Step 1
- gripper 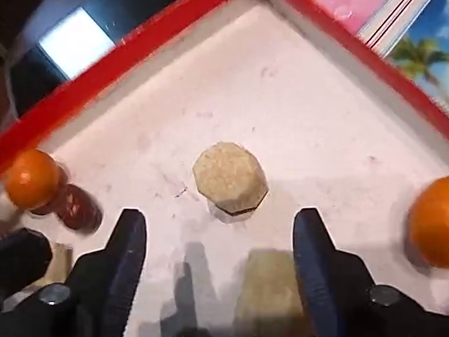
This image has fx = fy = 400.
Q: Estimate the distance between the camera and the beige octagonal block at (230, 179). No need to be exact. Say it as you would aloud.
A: Fifteen centimetres.
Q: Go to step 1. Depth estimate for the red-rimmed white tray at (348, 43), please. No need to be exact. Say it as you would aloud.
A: Eighteen centimetres.
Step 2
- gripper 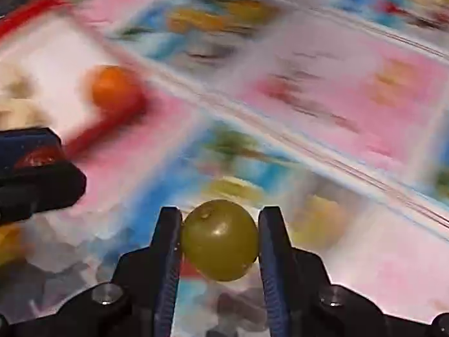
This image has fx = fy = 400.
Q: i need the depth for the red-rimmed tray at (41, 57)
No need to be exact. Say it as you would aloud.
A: Thirty-six centimetres.
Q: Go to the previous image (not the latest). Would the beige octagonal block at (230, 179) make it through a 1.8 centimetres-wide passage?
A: No.
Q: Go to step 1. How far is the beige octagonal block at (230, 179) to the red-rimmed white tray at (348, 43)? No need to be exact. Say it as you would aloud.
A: Nine centimetres.
